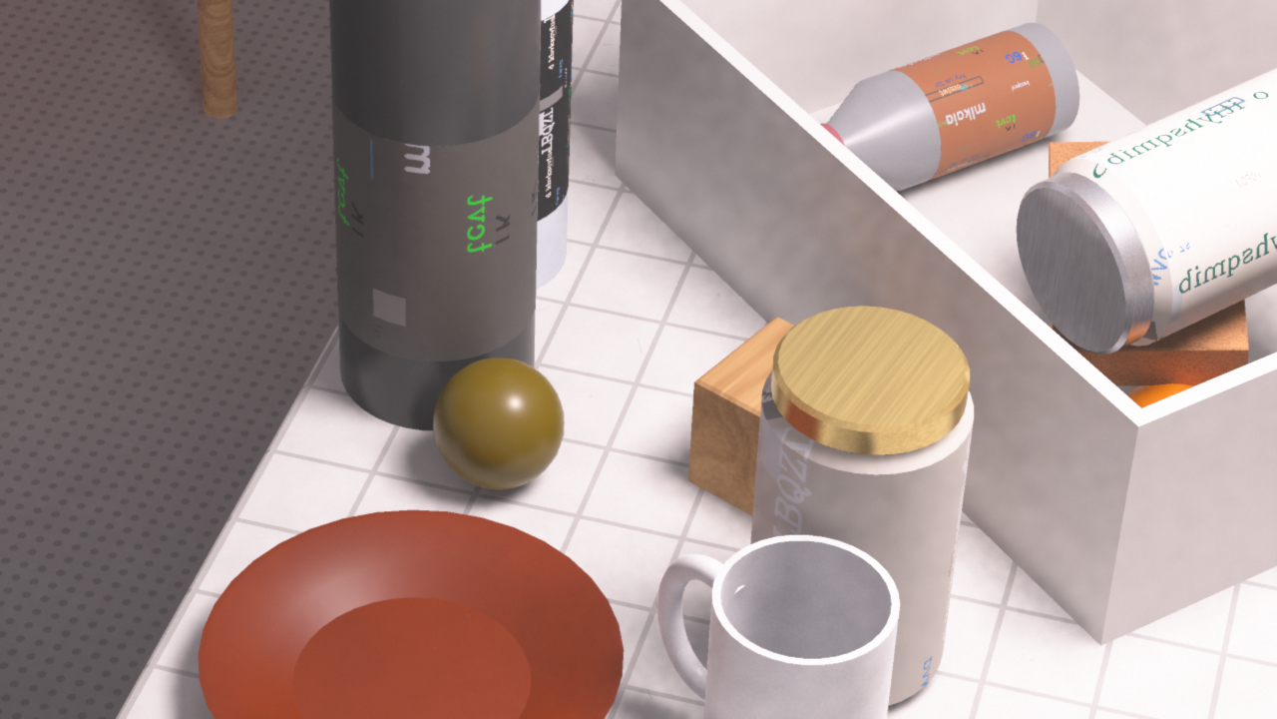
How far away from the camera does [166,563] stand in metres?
2.290

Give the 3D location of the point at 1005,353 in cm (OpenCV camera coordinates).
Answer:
(15.1, -0.3, 136.4)

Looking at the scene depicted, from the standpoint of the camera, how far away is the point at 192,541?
230.8 centimetres

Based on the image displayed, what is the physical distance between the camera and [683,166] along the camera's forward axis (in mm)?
1553

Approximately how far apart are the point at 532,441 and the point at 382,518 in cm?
7.1

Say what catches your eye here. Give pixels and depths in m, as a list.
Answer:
- bottle (960, 106): 1.584 m
- jar (1158, 223): 1.345 m

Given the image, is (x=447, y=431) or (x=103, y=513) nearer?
(x=447, y=431)

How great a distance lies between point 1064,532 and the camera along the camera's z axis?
137.0cm

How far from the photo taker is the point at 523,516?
1.423 m

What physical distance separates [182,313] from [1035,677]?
4.149ft

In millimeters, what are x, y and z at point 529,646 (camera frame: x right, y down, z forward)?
(-45, 117, 1354)

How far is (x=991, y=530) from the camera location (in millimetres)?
1420

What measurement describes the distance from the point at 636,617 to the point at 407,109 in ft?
0.757

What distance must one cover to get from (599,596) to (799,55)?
380mm

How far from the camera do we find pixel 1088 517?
1.350 m

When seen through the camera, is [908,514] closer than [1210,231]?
Yes

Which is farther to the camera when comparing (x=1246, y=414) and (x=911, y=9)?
(x=911, y=9)

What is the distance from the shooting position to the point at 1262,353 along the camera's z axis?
4.996 ft
